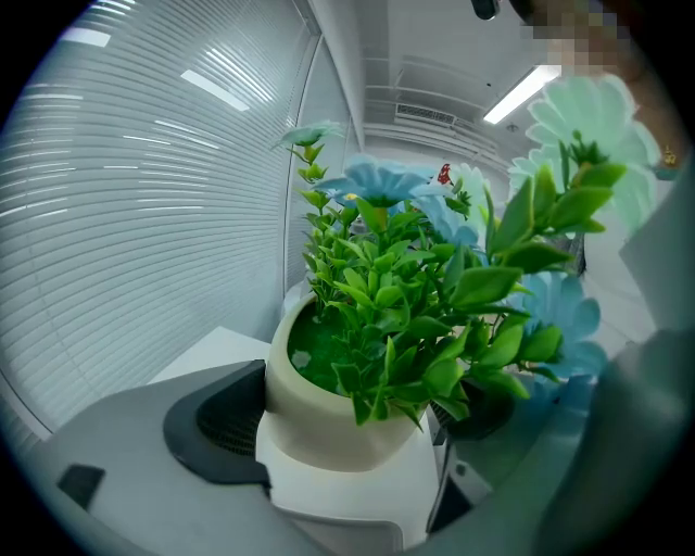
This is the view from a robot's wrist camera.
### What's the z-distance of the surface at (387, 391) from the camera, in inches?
2.6 in

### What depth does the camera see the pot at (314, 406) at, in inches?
2.5 in

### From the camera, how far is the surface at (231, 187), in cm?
45.4 cm

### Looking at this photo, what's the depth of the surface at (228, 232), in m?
0.500 m

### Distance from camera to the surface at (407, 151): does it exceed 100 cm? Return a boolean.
true

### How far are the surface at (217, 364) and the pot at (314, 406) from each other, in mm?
411 mm

